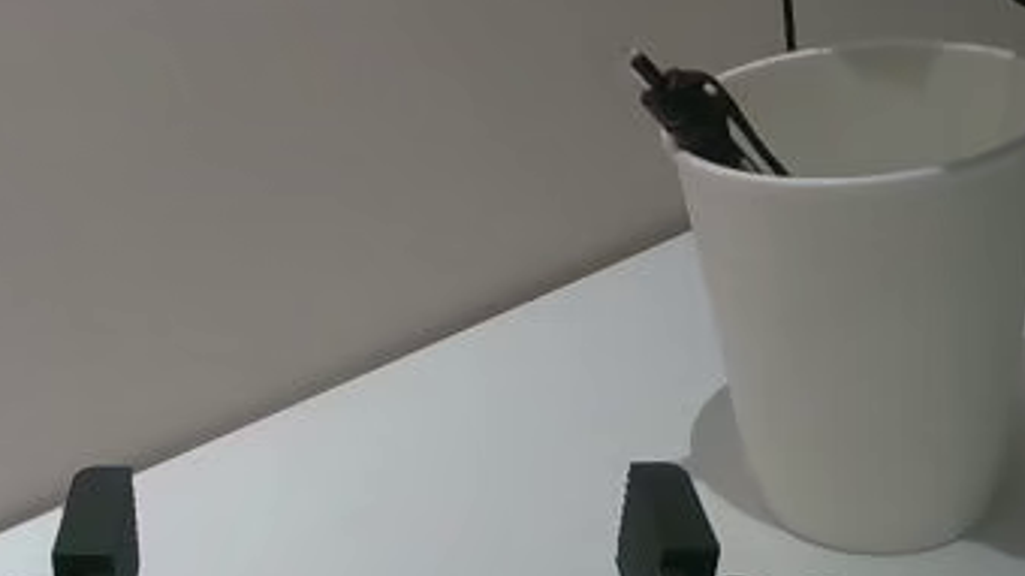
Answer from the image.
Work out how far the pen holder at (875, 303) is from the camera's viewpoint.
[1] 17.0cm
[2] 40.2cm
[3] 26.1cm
3
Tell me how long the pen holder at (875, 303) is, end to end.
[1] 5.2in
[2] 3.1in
1
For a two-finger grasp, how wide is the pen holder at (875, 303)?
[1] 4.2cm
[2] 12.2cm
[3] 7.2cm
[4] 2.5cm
3
